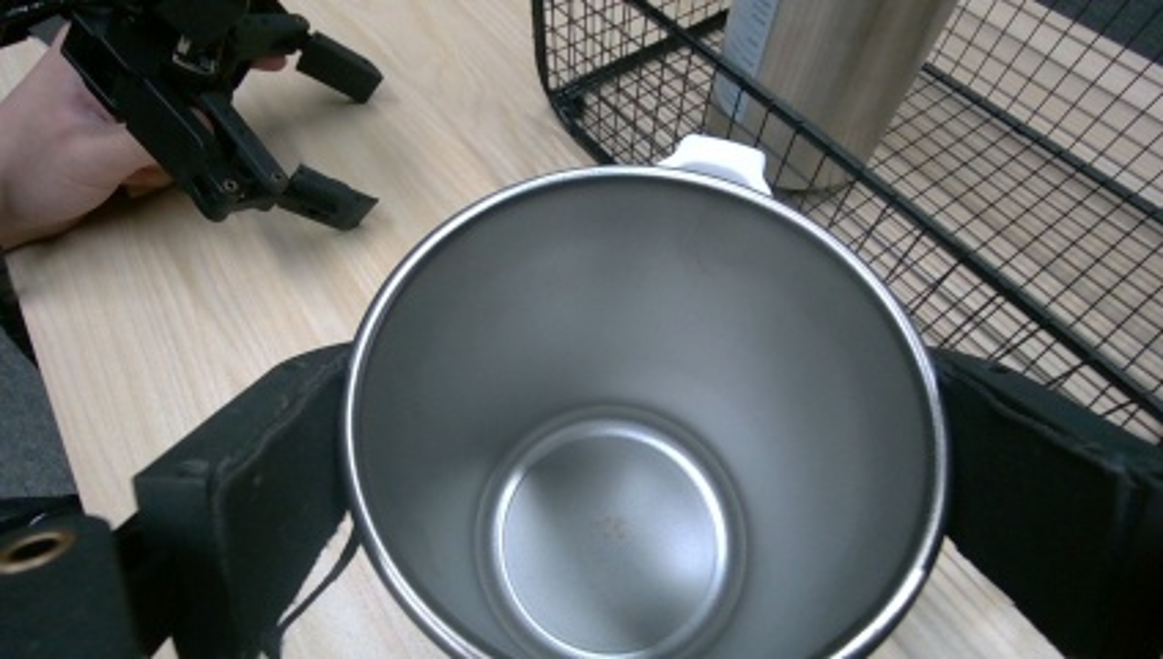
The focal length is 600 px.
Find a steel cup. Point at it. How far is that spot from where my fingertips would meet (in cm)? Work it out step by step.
Where the fingertips would meet: at (627, 363), depth ≈ 11.2 cm
Steel cup: at (645, 440), depth ≈ 11.9 cm
Forward = object depth − fingertip depth = 11.9 − 11.2 = 0.7 cm
Right of the fingertips ≈ 0.4 cm
Down from the fingertips ≈ 1.6 cm
Distance = √(forward² + right² + down²) = √(0.7² + 0.4² + 1.6²) = 1.8 cm
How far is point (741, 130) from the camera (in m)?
0.28
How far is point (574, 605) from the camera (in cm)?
10.3
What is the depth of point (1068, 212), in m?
0.30
